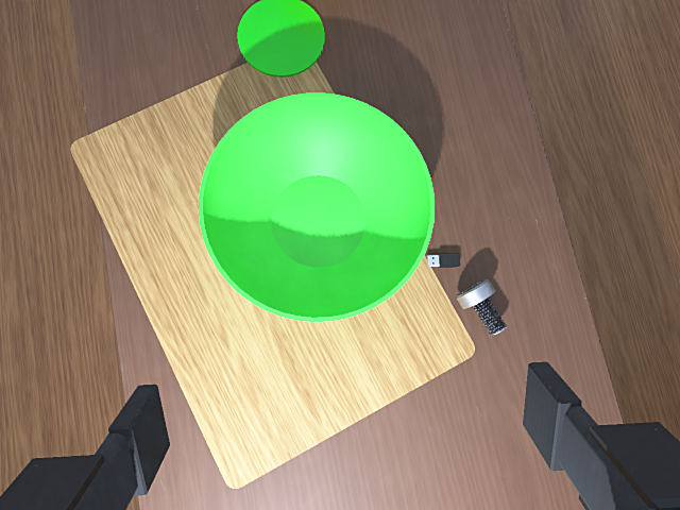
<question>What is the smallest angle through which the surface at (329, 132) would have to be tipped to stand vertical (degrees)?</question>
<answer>39°</answer>
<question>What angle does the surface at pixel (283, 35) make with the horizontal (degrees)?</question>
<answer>0°</answer>
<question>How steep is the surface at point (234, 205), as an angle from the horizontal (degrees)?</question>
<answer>48°</answer>
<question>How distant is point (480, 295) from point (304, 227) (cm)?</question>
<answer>20 cm</answer>
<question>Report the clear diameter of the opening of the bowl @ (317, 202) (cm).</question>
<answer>21 cm</answer>
